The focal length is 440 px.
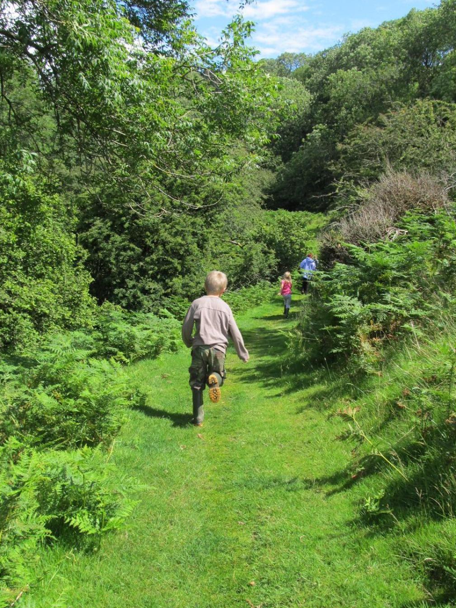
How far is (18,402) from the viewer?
17.2 feet

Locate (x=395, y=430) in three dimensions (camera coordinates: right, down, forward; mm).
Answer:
(1700, 1286, 4485)

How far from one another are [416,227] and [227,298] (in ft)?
35.7

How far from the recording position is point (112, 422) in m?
5.15

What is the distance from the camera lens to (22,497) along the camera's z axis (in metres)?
3.05

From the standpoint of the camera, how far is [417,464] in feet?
12.3

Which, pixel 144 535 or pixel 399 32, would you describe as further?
pixel 399 32

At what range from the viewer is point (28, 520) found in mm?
3040

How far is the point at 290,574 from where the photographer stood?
10.5 ft

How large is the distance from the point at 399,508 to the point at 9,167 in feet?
23.4

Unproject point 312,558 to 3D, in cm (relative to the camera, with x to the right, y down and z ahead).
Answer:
(64, 194, 332)

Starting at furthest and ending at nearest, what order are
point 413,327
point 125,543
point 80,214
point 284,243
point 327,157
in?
point 327,157
point 284,243
point 80,214
point 413,327
point 125,543

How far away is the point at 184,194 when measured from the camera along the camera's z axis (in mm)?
16386

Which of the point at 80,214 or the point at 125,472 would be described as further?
the point at 80,214

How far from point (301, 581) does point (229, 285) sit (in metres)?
17.5

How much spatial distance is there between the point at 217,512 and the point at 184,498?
423 millimetres

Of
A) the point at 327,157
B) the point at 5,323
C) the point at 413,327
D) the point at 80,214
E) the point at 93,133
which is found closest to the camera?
the point at 413,327

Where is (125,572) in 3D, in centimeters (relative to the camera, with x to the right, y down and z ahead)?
(-78, 204, 332)

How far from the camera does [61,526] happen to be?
11.7 feet

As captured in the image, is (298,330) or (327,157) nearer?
(298,330)

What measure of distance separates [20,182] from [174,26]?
22.9 feet

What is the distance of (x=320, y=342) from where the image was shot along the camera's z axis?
7.69 m

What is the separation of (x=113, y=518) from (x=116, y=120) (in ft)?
23.6
